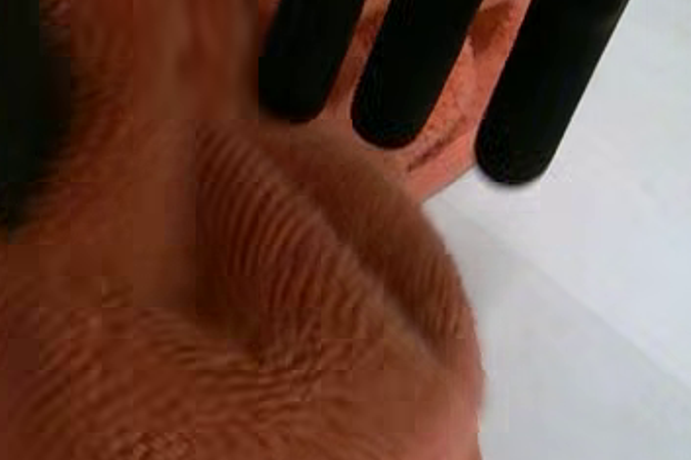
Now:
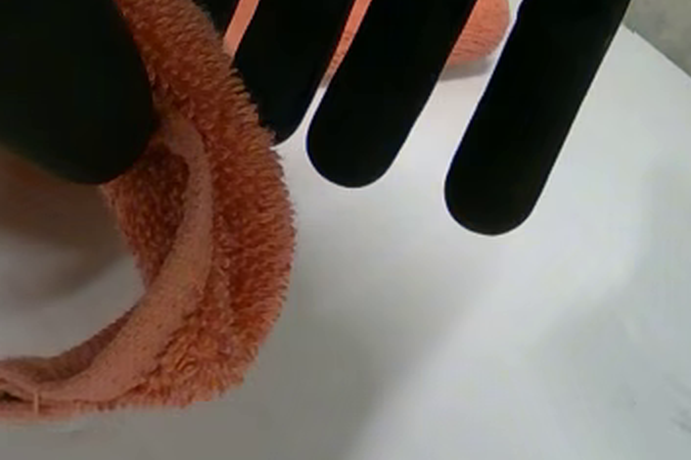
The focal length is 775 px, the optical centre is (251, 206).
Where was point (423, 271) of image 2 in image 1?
out of view
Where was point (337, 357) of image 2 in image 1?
out of view
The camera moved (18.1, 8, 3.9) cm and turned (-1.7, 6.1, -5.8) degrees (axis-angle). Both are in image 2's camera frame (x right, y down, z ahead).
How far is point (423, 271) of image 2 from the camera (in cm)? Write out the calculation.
Same point in image 1: out of view, so can't triangulate
Estimated depth ≈ 22.7 cm
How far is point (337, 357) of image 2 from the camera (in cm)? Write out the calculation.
Same point in image 1: out of view, so can't triangulate
Estimated depth ≈ 18.8 cm
